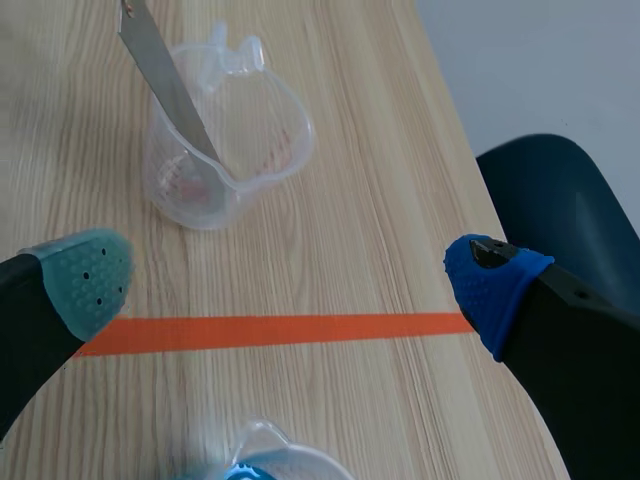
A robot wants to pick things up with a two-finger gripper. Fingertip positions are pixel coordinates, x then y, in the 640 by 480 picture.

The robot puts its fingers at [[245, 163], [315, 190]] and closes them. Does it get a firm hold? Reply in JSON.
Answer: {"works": true}

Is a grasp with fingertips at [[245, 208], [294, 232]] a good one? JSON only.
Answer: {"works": false, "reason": "off_balance"}

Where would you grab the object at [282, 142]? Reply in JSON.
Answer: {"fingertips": [[267, 142], [306, 167]]}

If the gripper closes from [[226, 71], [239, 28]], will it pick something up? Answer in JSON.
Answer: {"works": false, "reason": "slips"}

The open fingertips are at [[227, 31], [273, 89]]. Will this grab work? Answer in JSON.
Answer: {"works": true}

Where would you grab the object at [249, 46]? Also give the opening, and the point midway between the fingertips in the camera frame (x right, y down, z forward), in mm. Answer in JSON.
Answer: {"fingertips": [[232, 33], [273, 85]], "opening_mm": 64, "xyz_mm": [-70, -168, 368]}

